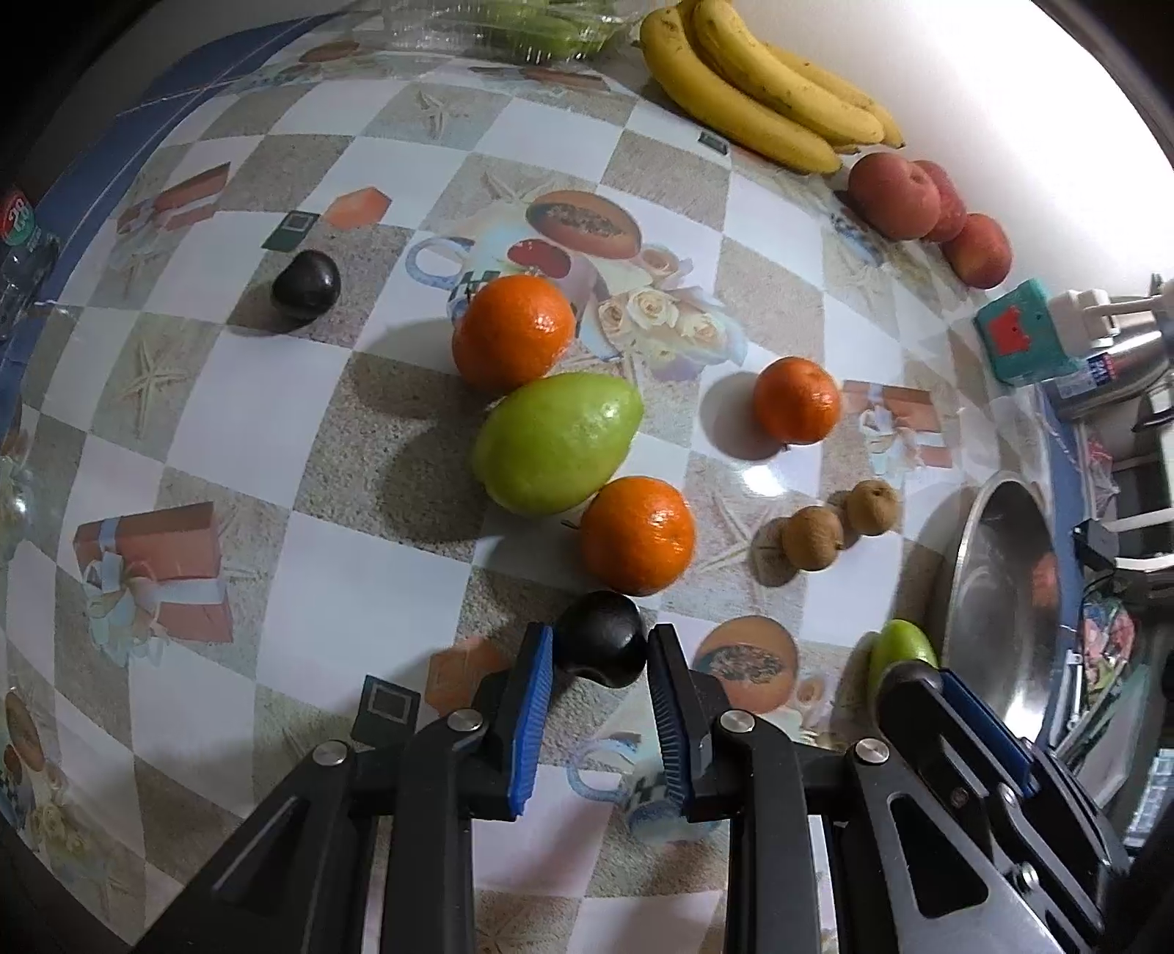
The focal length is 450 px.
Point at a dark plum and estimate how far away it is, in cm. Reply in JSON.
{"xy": [600, 637], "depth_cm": 12.3}
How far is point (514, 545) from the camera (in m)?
0.147
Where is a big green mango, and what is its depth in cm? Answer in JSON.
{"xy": [556, 452], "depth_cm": 11.9}
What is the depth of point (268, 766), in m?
0.110
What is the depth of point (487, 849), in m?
0.127
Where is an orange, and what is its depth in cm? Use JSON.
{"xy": [637, 534], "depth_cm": 12.5}
